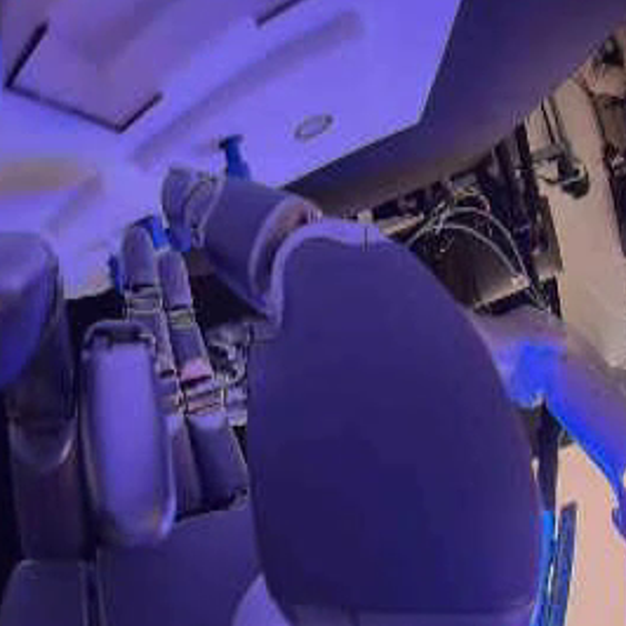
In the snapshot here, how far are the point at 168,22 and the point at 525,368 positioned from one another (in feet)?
1.78

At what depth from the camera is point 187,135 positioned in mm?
130

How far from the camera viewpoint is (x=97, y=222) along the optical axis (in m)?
0.17

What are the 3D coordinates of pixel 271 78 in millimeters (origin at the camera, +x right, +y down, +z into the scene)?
(-15, -78, 118)

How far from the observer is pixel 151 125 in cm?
11.3

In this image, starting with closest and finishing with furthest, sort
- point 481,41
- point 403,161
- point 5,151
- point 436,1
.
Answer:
point 5,151, point 436,1, point 481,41, point 403,161

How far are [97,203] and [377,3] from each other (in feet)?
0.52

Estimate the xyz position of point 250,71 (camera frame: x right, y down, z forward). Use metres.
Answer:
(-0.023, -0.078, 0.113)

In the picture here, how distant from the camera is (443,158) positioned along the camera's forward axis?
1.470 feet

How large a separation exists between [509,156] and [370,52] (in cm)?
55.0

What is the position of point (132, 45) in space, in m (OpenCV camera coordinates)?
(-0.042, -0.054, 0.060)

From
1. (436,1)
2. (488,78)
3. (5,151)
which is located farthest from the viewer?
(488,78)

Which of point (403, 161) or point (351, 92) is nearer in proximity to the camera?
point (351, 92)

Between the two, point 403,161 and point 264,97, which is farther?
point 403,161

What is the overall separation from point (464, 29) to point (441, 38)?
0.050 ft

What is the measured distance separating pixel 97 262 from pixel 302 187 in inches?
7.98

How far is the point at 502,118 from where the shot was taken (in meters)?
0.33

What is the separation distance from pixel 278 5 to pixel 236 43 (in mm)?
32

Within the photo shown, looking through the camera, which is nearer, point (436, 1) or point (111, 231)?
point (436, 1)

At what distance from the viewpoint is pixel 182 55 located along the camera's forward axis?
2.82 inches

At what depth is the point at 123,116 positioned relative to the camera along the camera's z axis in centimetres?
7.7

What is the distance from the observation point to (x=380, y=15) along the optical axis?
0.11 metres

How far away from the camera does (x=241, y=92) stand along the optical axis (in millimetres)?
119
